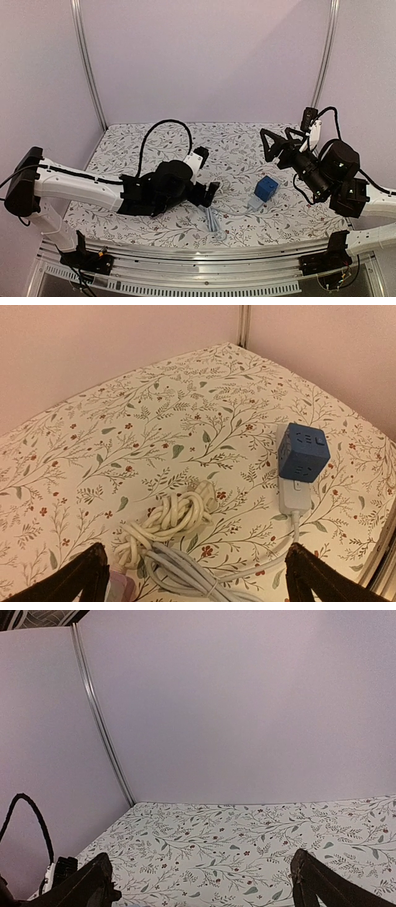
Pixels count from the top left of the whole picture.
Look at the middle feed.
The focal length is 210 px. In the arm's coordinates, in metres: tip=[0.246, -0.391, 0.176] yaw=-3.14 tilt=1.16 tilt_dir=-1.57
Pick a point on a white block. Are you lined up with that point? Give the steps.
White block: at (294, 496)
Spot straight below the gripper: (196, 586)
Offset right in the image ≈ 0.139 m
Offset up in the image ≈ 0.113 m
Image right, in the arm's axes = (cos(yaw), sin(yaw)) = (cos(-3.14), sin(-3.14)) = (-1.000, -0.002)
Image up, in the arm's axes = (-sin(yaw), cos(yaw)) = (0.002, -1.000)
Move = offset right × image right + offset up × image up = 0.139 × (-1.000, -0.002) + 0.113 × (0.002, -1.000) = (-0.139, -0.113) m
Target = tip + move = (0.246, -0.391) + (-0.139, -0.113) = (0.107, -0.504) m
Distance to move = √((-0.139)² + (-0.113)²) = 0.179 m
Lined up (within 0.02 m)? 0.179 ≥ 0.02, so no
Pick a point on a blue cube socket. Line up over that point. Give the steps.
Blue cube socket: at (302, 452)
Spot straight below the gripper: (196, 586)
Offset right in the image ≈ 0.136 m
Offset up in the image ≈ 0.144 m
Image right, in the arm's axes = (cos(yaw), sin(yaw)) = (cos(-3.14), sin(-3.14)) = (-1.000, -0.002)
Image up, in the arm's axes = (-sin(yaw), cos(yaw)) = (0.002, -1.000)
Move = offset right × image right + offset up × image up = 0.136 × (-1.000, -0.002) + 0.144 × (0.002, -1.000) = (-0.136, -0.144) m
Target = tip + move = (0.246, -0.391) + (-0.136, -0.144) = (0.110, -0.535) m
Distance to move = √((-0.136)² + (-0.144)²) = 0.198 m
Lined up before the move (within 0.02 m)? 0.198 ≥ 0.02, so no
